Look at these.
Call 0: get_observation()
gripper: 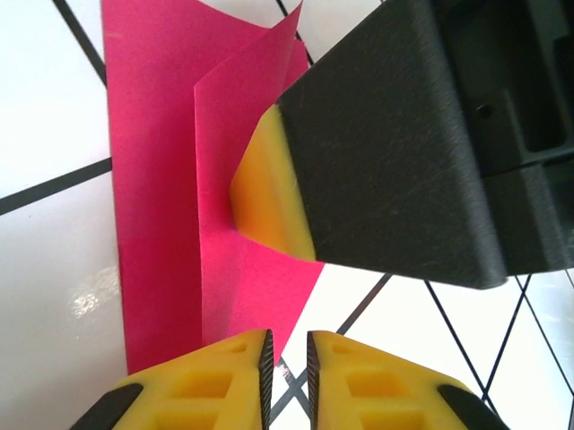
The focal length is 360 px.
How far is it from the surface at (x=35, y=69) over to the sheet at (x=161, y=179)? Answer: About 47 millimetres.
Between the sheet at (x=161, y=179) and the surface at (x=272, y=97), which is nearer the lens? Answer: The sheet at (x=161, y=179).
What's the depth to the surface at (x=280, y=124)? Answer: About 79 millimetres.
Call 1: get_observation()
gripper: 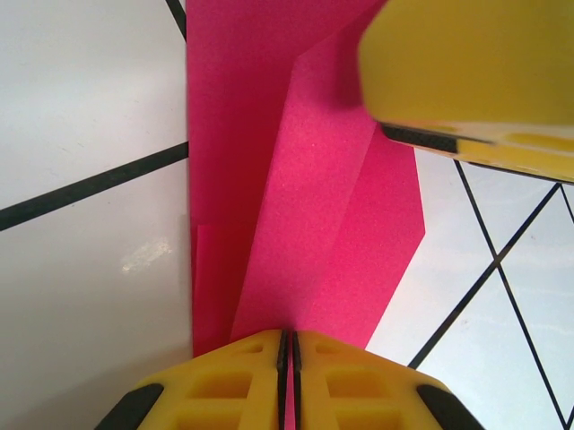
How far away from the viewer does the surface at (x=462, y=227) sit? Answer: About 158 millimetres.
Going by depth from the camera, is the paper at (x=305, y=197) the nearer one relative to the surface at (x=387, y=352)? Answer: Yep.
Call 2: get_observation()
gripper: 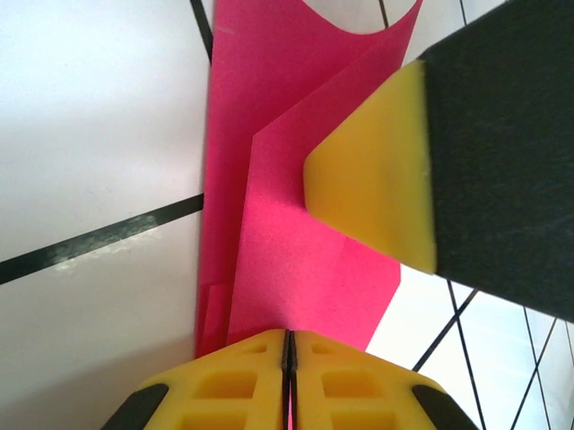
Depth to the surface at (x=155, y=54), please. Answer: About 88 millimetres.
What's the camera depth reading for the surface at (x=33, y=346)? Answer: About 68 millimetres.
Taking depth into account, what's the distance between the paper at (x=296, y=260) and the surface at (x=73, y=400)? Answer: About 63 millimetres.
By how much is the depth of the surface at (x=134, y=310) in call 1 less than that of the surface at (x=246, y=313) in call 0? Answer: 44 millimetres.
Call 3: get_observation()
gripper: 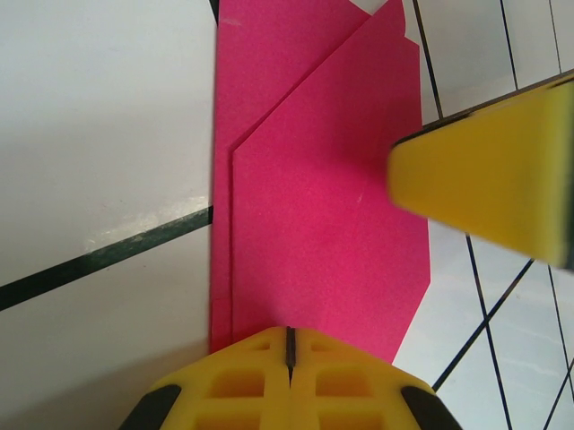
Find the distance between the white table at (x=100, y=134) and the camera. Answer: About 72 millimetres.
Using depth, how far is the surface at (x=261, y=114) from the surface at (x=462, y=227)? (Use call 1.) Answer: About 107 millimetres.
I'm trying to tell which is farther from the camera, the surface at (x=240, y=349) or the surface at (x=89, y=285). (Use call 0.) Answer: The surface at (x=89, y=285).
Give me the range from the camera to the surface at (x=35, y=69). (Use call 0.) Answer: About 103 millimetres.
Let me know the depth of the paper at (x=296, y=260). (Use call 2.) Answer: About 107 millimetres.
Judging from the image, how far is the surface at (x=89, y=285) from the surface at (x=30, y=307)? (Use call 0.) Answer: About 14 millimetres.
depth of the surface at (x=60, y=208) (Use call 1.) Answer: About 77 millimetres.
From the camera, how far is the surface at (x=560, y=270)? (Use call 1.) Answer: About 207 millimetres.
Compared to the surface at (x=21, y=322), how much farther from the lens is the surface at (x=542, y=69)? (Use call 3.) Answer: About 186 millimetres.
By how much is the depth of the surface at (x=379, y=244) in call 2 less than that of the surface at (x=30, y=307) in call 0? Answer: 21 millimetres.
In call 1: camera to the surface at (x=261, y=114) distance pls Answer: About 107 millimetres.
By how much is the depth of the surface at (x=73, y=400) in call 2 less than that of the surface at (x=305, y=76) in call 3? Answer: 36 millimetres.
